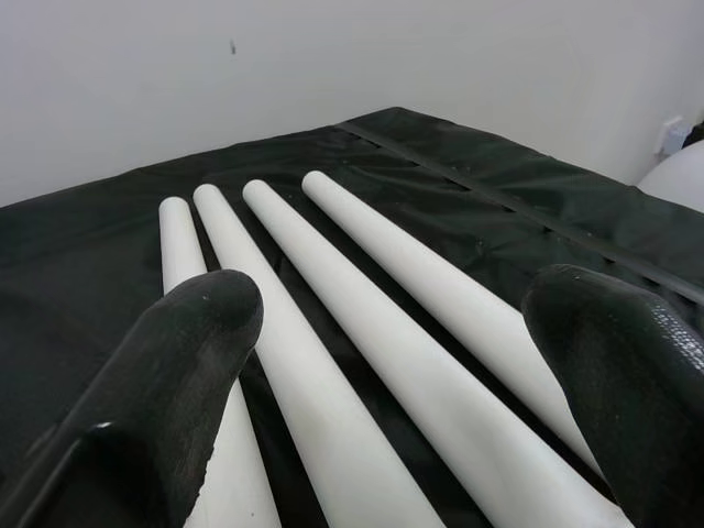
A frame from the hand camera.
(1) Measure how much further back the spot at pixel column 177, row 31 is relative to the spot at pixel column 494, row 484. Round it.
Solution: ~0.27 metres
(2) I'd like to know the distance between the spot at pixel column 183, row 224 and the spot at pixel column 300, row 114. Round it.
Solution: ~0.25 metres
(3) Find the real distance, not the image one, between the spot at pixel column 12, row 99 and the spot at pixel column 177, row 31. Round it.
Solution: ~0.15 metres
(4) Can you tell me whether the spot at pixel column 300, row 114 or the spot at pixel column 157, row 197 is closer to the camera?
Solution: The spot at pixel column 157, row 197
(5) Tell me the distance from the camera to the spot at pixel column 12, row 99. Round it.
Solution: ~0.38 metres
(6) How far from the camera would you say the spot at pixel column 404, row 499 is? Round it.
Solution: ~0.15 metres
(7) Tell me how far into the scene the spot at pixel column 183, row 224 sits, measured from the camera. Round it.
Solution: ~0.34 metres
